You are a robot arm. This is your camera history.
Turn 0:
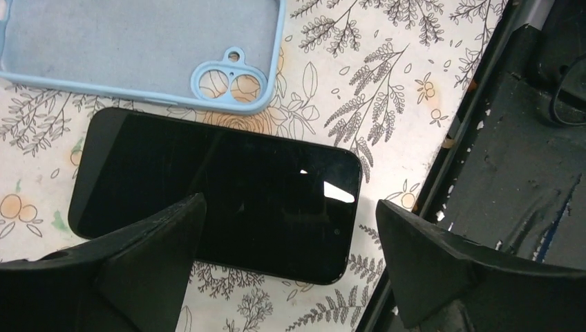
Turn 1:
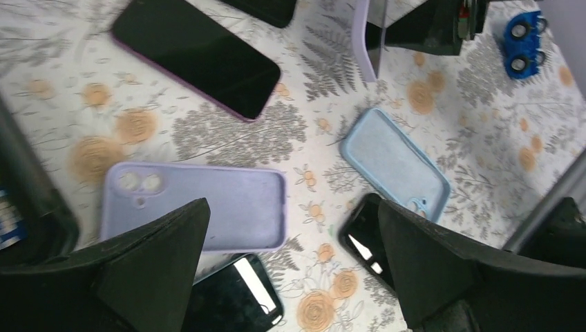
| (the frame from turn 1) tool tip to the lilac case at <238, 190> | 5.2 inches |
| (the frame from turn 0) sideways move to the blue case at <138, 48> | 3.4 inches left |
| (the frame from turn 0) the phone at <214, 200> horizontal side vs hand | left |
